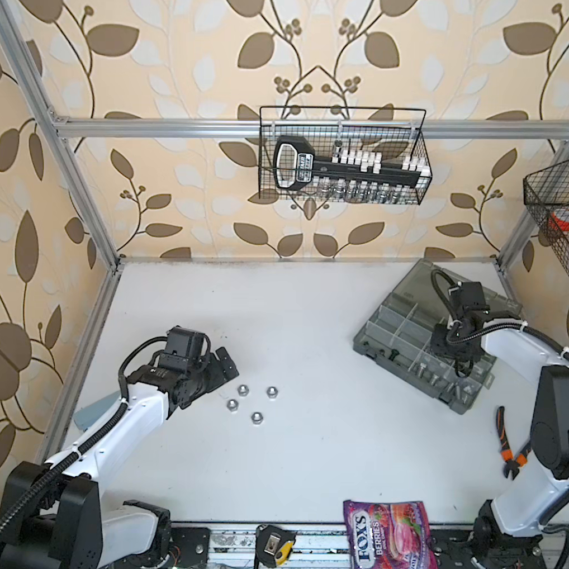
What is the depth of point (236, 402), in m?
0.94
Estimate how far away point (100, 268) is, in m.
1.22
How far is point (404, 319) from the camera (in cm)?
102.4
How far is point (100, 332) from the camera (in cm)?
108.5
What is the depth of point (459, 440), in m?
0.92
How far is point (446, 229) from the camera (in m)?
1.18
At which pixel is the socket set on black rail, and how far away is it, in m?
(344, 175), 0.864 m
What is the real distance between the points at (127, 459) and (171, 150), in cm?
74.2
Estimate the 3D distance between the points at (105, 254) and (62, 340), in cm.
31.5
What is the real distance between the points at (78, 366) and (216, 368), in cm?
48.7
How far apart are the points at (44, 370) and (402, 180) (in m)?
0.91
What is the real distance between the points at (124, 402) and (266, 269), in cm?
74.0
